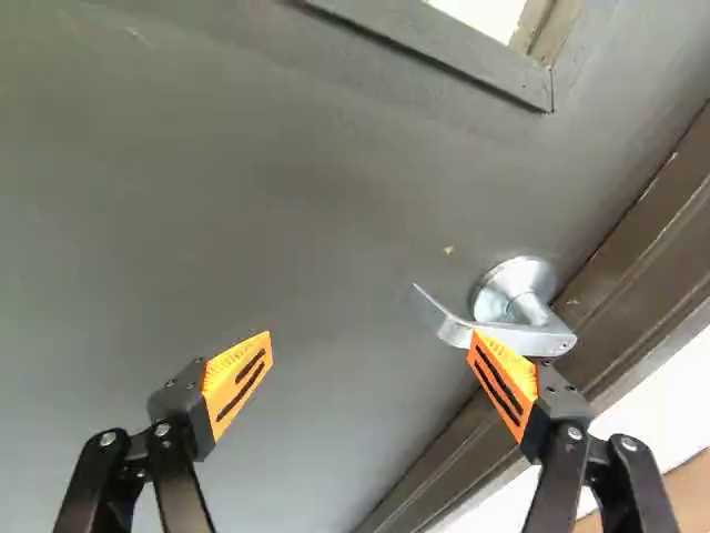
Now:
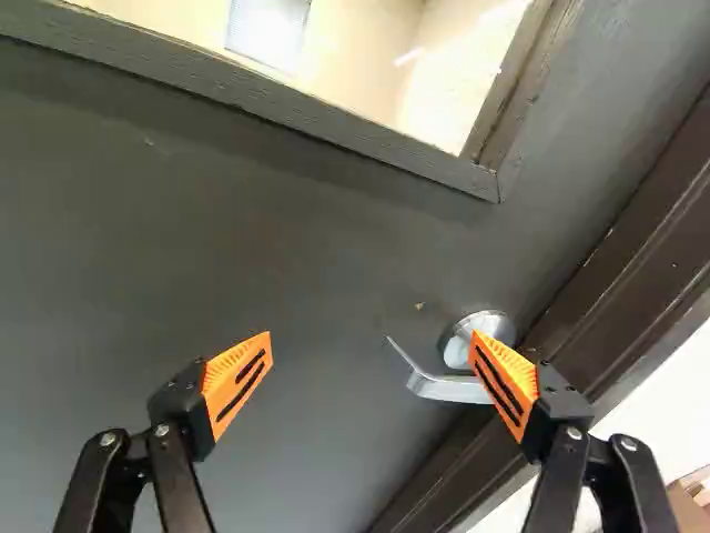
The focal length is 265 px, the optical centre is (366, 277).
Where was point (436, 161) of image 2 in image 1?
[480, 53]
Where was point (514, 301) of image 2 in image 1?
[557, 243]
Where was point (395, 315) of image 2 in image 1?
[422, 261]
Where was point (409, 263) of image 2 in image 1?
[441, 196]
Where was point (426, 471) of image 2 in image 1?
[449, 435]
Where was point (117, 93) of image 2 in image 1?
out of view
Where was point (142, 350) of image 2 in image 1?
[146, 298]
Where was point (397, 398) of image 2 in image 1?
[421, 357]
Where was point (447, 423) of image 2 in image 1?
[473, 386]
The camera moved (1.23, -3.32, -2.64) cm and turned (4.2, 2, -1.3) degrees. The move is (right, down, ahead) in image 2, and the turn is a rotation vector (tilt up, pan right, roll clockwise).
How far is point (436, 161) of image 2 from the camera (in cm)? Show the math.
Match in image 1: (480, 53)
Lens distortion: small
With the camera's turn undone = (480, 53) rotated by (-4.2, -2, 1.3) degrees = (468, 89)
Disparity in y = 89 − 161 = -72 px
Pixels from centre = 89 − 277 = -188 px
Depth = (focal length × move down − pixels from centre × move ahead) / disparity = (265 × (-3.32) − (-188) × (-2.64)) / (-72) = (-879.8 − 496.32) / (-72) = -1376.12 / (-72) = 19.1 cm
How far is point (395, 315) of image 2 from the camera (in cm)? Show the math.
Match in image 1: (422, 261)
Lens distortion: small
With the camera's turn undone = (422, 261) rotated by (-4.2, -2, 1.3) degrees = (412, 282)
Disparity in y = 282 − 315 = -33 px
Pixels from centre = 282 − 277 = 5 px
Depth = (focal length × move down − pixels from centre × move ahead) / disparity = (265 × (-3.32) − 5 × (-2.64)) / (-33) = (-879.8 − (-13.2)) / (-33) = -866.6 / (-33) = 26.3 cm
